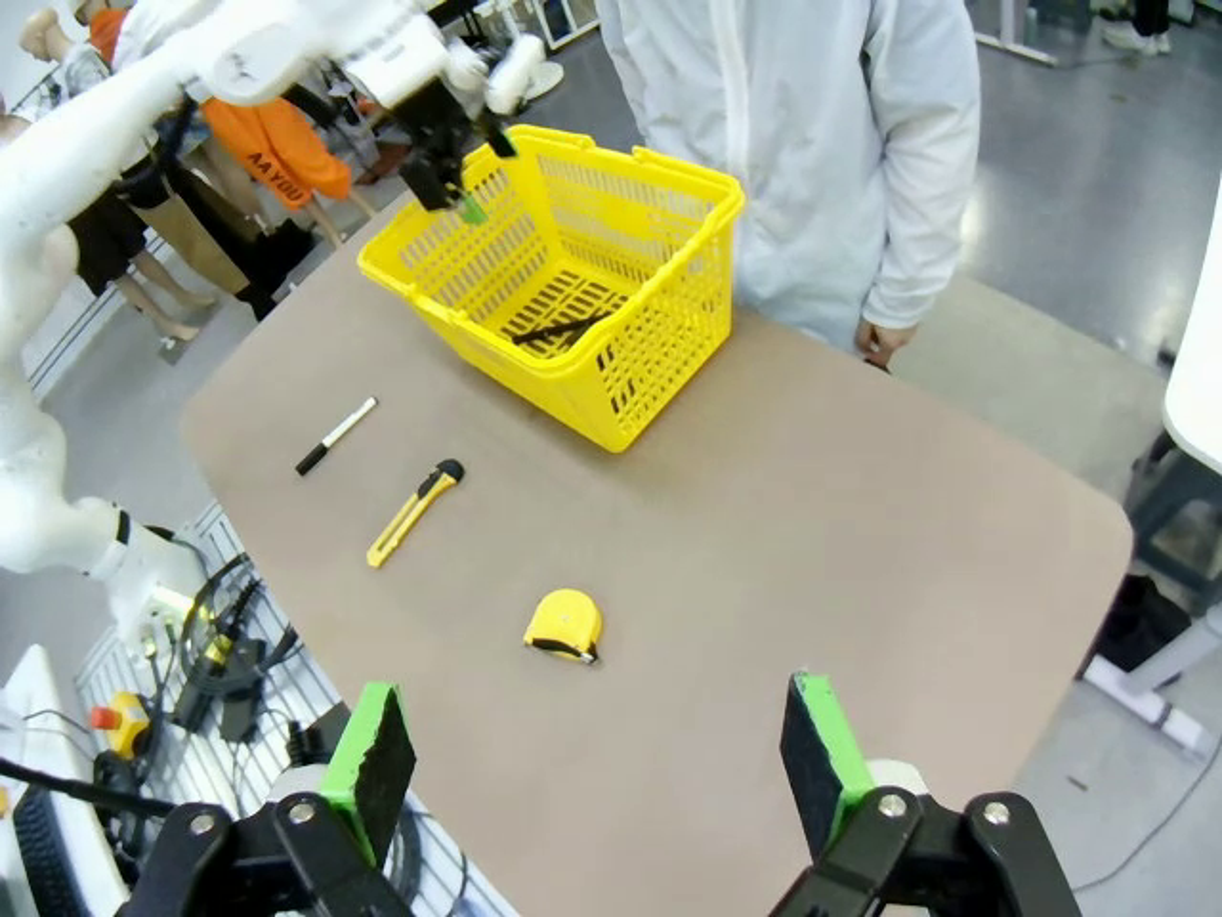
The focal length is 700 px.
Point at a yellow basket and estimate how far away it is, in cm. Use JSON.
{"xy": [608, 237], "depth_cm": 76.7}
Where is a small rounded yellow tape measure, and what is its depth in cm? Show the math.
Location: (566, 625)
Opposite edges: (535, 612), (600, 634)
Size in pixels = sqrt((600 - 535)**2 + (634 - 612)**2) = 69 px
Physical size ~ 6.1 cm
Depth = focal length * physical size / size in pixels = 700 * 6.1 / 69 = 61.9 cm
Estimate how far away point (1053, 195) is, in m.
1.879
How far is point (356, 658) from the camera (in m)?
0.659
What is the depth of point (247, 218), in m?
2.488
